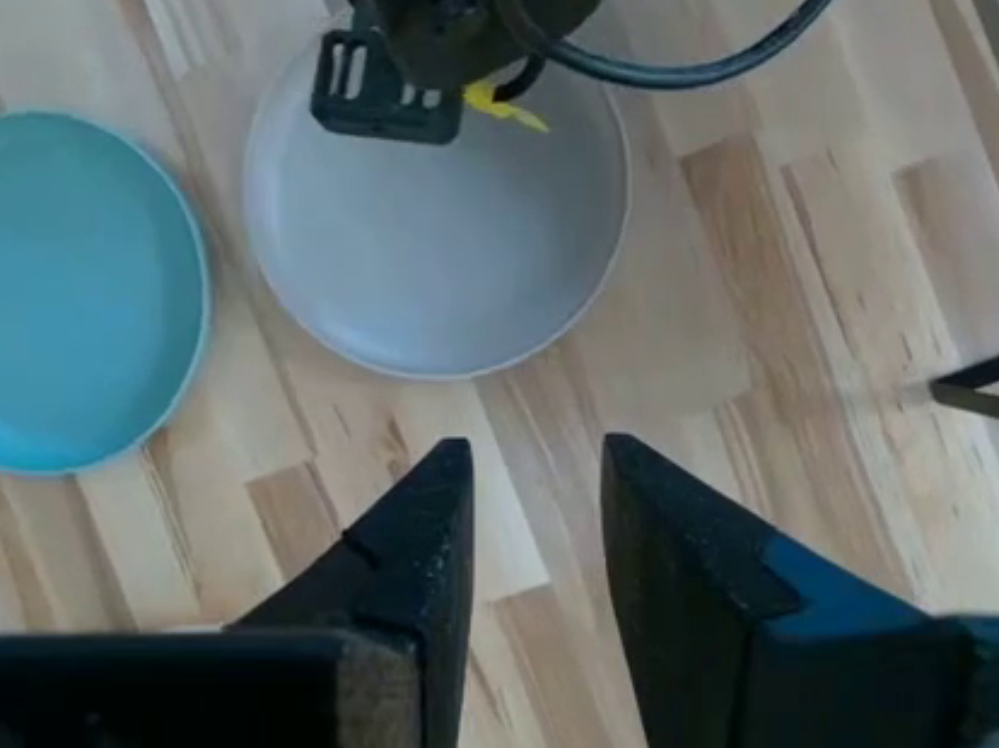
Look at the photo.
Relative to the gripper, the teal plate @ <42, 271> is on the left.
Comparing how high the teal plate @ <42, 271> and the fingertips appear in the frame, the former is higher.
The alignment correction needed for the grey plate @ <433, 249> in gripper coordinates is 2.8 centimeters to the left and 4.2 centimeters down.
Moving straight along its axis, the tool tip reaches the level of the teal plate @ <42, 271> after 30.6 centimeters.
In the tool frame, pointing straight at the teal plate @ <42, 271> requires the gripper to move down.
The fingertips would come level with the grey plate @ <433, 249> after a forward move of 29.0 centimeters.
